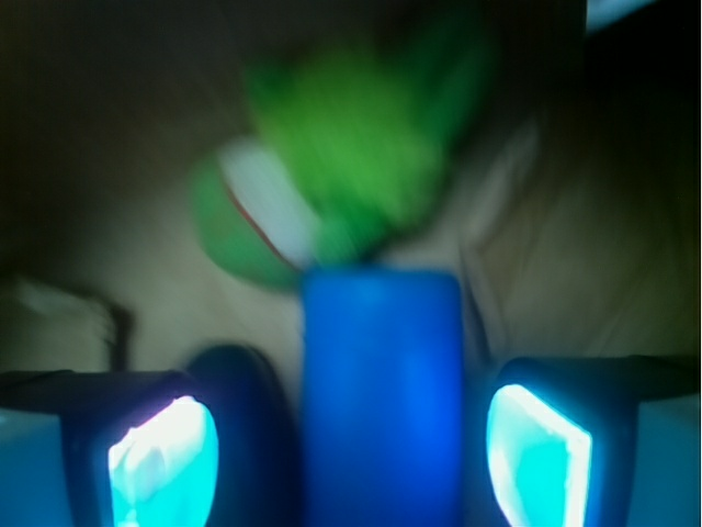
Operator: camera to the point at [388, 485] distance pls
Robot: 7.0 centimetres
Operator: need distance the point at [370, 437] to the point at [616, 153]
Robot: 9.1 centimetres
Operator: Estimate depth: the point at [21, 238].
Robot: 11.1 centimetres
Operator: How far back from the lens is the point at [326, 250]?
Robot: 7.9 centimetres
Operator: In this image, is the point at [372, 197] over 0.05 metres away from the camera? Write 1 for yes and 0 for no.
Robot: 1
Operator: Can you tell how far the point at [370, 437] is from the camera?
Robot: 7.1 centimetres
